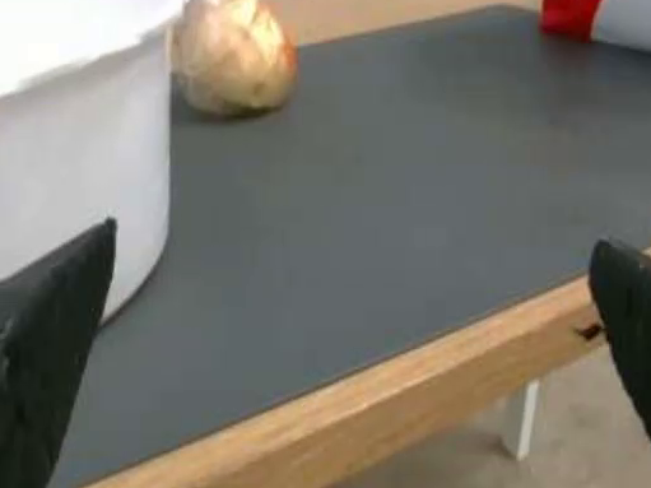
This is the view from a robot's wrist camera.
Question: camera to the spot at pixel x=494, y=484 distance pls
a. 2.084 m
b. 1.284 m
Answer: b.

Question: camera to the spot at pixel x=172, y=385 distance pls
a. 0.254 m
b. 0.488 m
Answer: a.

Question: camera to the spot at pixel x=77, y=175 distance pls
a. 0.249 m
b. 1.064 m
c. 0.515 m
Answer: a.

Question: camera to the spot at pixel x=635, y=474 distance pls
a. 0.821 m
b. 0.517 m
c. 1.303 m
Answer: c.

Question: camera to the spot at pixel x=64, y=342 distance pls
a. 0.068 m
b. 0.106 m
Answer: b.

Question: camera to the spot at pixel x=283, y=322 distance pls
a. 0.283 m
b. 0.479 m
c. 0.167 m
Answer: a.

